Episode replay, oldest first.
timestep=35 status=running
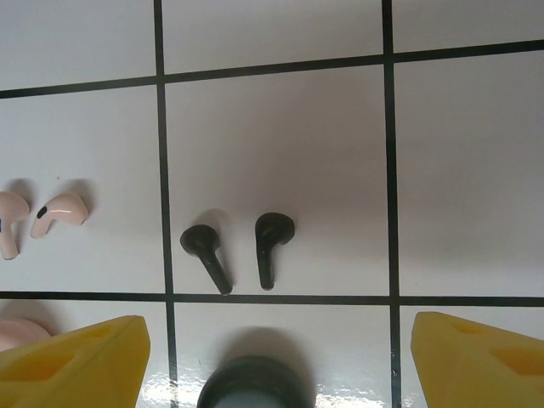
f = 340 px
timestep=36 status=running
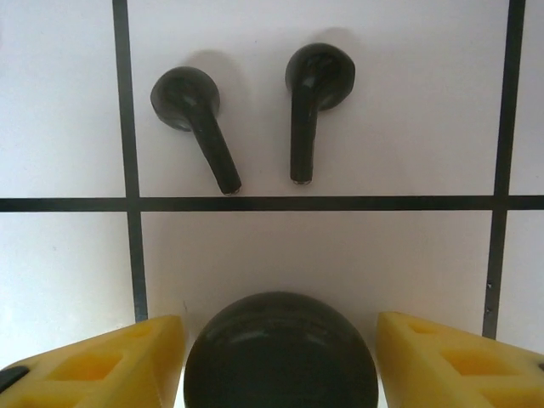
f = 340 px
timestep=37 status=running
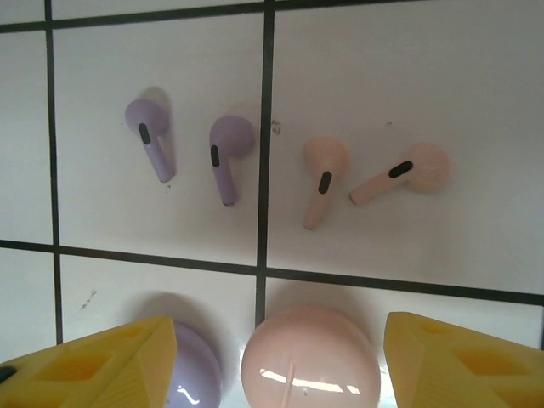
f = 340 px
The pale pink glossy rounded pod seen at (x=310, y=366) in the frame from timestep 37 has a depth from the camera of 112 millimeters.
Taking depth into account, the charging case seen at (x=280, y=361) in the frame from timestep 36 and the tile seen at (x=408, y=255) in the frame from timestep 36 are 44 millimeters apart.
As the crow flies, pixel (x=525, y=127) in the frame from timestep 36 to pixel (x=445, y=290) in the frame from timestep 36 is 47 millimeters.
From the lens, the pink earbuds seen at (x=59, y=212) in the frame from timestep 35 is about 150 millimeters away.
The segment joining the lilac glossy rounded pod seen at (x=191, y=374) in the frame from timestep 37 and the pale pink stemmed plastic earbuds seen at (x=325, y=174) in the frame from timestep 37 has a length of 91 millimeters.
